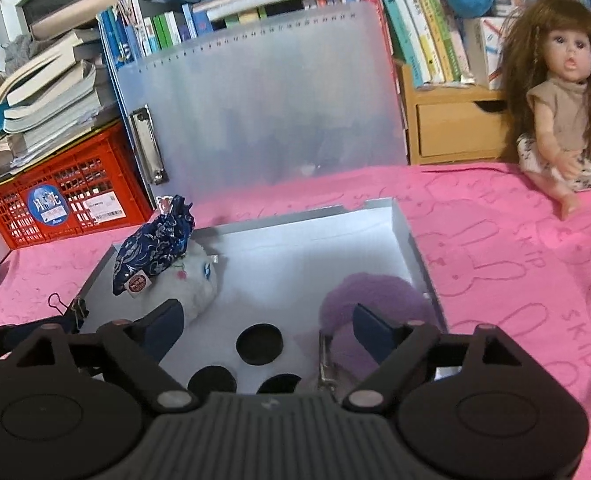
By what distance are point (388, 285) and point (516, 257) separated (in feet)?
0.453

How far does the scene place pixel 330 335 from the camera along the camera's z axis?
192 millimetres

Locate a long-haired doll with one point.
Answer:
[561,100]

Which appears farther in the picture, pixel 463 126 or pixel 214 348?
pixel 463 126

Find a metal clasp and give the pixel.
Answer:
[325,365]

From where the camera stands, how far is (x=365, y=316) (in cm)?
11.9

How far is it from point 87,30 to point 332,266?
409mm

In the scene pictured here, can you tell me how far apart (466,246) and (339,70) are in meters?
0.230

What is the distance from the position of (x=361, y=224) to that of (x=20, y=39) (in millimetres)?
576

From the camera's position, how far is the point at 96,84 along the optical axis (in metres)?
0.316

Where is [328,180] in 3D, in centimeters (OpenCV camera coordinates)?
(3.9, -7.1, 38.6)

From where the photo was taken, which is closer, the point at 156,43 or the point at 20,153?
the point at 156,43

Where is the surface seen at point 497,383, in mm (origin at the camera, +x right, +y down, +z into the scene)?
(44, 31, 57)

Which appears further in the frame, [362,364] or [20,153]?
[20,153]

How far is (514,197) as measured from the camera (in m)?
0.296

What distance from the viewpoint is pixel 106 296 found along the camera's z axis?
0.947ft

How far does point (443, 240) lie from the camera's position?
0.902 feet

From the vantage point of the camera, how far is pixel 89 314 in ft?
0.861

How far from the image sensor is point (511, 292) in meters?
0.212
